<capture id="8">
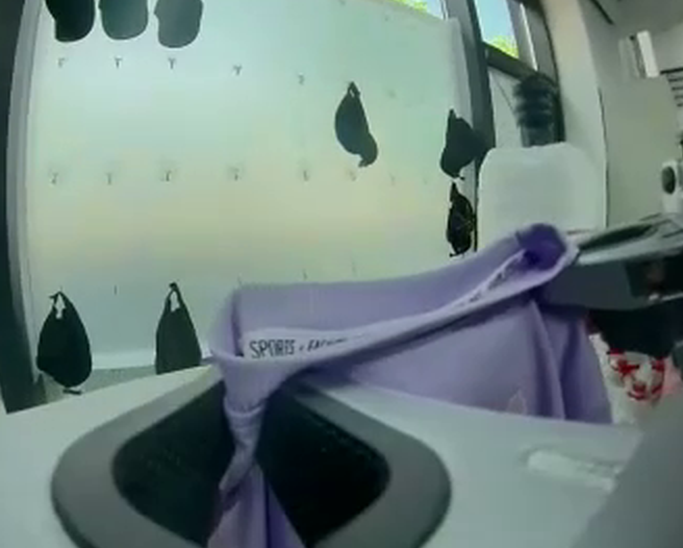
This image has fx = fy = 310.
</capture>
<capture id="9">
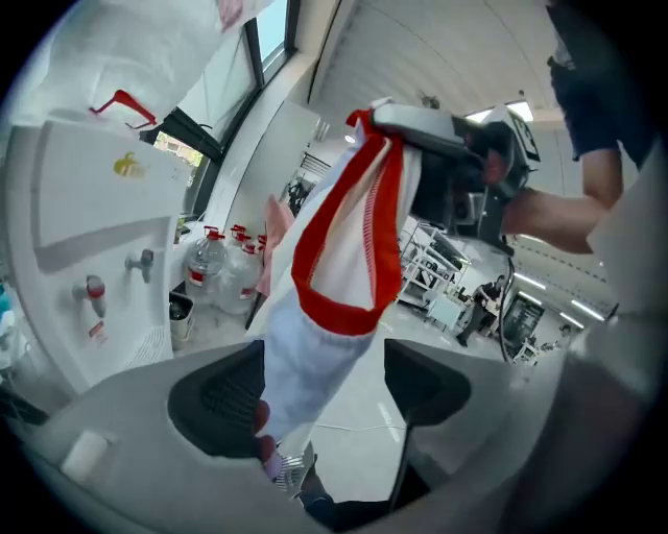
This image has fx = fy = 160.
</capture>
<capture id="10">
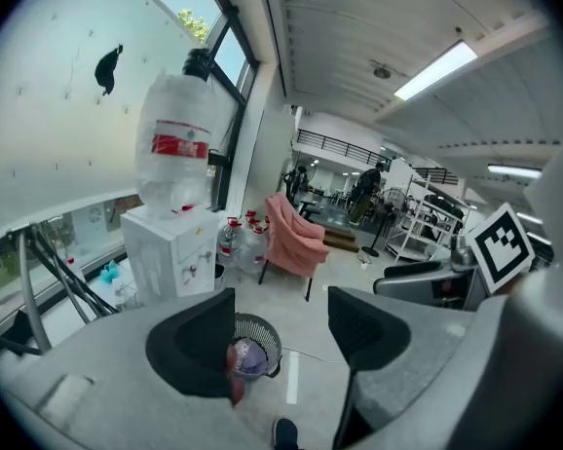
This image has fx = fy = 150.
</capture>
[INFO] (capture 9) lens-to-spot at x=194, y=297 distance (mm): 884
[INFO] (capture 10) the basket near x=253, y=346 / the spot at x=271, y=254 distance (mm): 735
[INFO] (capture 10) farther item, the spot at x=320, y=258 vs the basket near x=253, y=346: spot at x=320, y=258
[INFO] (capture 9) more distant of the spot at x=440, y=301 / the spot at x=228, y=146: spot at x=440, y=301
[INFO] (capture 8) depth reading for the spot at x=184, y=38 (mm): 624
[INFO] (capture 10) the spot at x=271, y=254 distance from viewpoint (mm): 1311
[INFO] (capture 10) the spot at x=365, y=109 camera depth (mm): 2261
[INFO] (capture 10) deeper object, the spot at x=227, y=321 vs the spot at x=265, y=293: spot at x=265, y=293
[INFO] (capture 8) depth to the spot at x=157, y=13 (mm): 559
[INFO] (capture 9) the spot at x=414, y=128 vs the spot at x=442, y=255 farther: spot at x=442, y=255
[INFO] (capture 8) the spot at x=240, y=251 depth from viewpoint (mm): 866
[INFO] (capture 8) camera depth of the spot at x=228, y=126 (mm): 764
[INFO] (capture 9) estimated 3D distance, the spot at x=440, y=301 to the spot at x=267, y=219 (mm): 3574
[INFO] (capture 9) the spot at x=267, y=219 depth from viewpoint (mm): 879
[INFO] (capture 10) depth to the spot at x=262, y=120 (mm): 1623
